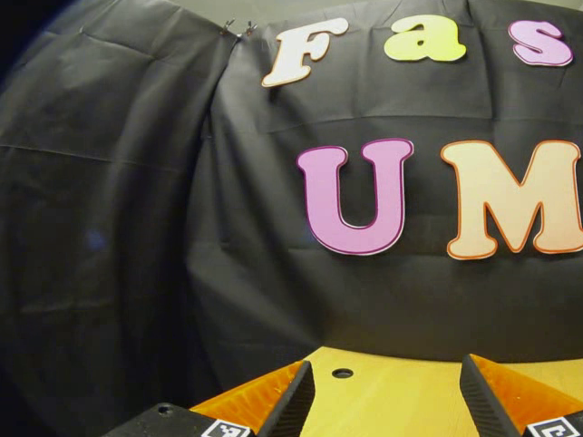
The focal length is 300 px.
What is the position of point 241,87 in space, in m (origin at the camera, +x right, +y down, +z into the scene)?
(-0.206, -0.499, 0.902)

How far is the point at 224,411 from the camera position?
0.268 feet

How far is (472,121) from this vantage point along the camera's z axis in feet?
1.781

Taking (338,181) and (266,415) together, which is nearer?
(266,415)

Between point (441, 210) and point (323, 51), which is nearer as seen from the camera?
point (441, 210)

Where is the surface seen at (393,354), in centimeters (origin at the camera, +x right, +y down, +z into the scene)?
(25.2, 42.5, 67.4)

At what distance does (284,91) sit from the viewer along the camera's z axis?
2.669 ft

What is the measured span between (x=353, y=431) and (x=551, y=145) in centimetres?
82.2

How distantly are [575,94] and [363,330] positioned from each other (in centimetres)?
92.6

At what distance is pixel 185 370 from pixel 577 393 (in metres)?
1.223

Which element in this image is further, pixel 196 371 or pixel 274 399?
pixel 196 371

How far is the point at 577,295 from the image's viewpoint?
1.290 feet

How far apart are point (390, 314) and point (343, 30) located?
0.957 m

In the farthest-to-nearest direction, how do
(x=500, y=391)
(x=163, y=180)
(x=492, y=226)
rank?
(x=163, y=180)
(x=492, y=226)
(x=500, y=391)

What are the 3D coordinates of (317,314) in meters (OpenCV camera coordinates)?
(0.063, 0.305, 0.781)

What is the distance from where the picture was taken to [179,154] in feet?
3.120

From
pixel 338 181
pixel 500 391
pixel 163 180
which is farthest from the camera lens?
pixel 163 180

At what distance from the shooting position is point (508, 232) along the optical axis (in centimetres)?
50.0

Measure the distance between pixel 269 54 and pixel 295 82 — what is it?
0.202 metres

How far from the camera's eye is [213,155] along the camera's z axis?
94.6 centimetres

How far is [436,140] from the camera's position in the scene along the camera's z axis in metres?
0.590

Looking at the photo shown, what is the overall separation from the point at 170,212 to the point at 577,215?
1.172m

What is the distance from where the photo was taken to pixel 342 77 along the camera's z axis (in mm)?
717
